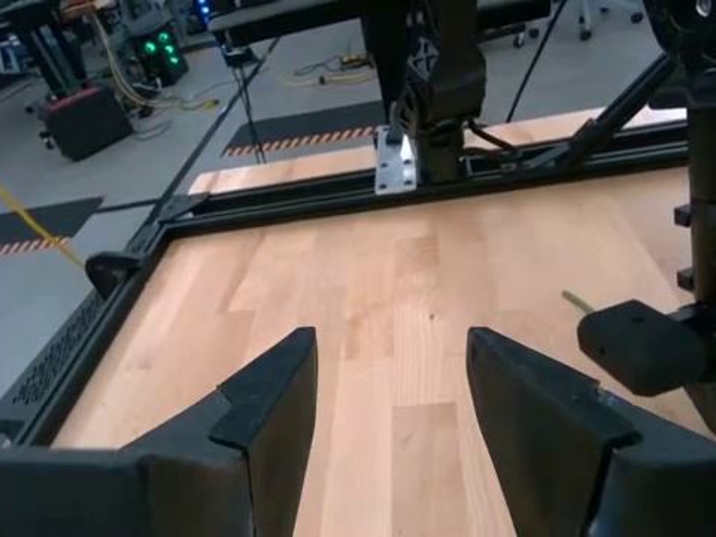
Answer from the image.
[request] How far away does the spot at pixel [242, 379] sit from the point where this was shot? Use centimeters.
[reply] The depth is 7.8 cm.
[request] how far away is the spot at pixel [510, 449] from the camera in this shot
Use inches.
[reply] About 3.4 in from the camera.
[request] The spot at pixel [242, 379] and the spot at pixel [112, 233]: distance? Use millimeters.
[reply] Around 2846 mm, point to point.
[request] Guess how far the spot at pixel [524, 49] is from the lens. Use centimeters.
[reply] About 333.6 cm from the camera.
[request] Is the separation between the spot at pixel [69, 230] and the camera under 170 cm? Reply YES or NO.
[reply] NO
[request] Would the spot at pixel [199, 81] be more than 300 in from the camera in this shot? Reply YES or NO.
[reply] NO
